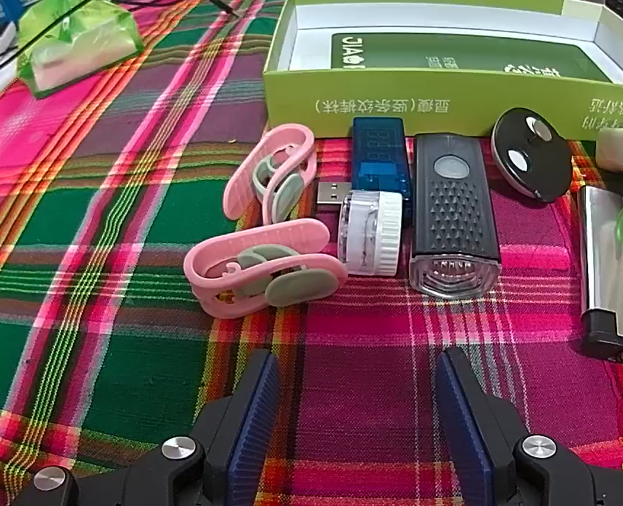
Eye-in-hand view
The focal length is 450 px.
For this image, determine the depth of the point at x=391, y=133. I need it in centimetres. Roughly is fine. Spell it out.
eighteen centimetres

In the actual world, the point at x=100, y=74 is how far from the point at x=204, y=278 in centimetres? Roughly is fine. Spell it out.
twenty-five centimetres

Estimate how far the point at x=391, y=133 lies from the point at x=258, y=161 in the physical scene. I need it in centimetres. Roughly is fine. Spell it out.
five centimetres

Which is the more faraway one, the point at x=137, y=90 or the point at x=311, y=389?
the point at x=137, y=90

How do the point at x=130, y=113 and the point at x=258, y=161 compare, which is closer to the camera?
the point at x=258, y=161

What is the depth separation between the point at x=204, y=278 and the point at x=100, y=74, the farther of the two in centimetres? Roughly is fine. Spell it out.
sixteen centimetres

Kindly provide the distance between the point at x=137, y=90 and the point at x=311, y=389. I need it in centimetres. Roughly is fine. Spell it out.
twenty-three centimetres

